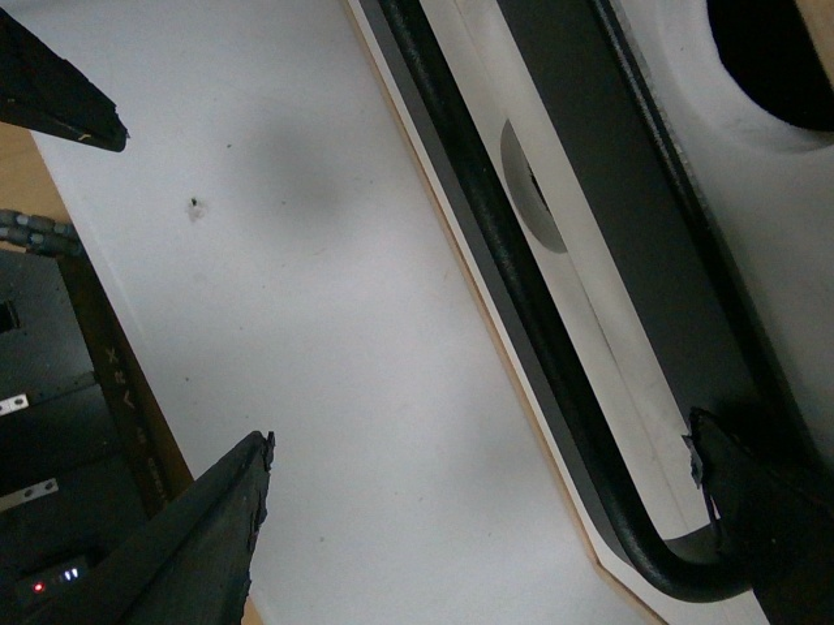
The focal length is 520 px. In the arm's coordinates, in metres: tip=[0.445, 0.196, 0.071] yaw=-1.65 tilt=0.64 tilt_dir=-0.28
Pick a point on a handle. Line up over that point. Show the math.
Handle: at (541, 326)
Going straight down, the gripper lands at: (383, 394)
Offset right in the picture: about 0.011 m
Offset up in the picture: about 0.021 m
Picture right, in the arm's axes = (cos(yaw), sin(yaw)) = (cos(-1.65), sin(-1.65)) = (-0.079, -0.997)
Picture up, in the arm's axes = (-sin(yaw), cos(yaw)) = (0.997, -0.079)
Move = offset right * picture right + offset up * picture up = 0.011 * (-0.079, -0.997) + 0.021 * (0.997, -0.079) = (0.020, -0.013) m
Goal = tip + move = (0.445, 0.196) + (0.020, -0.013) = (0.465, 0.183) m
Distance to move = sqrt(0.020^2 + (-0.013)^2) = 0.024 m
Already lined up (within 0.02 m)? 0.024 >= 0.02, so no
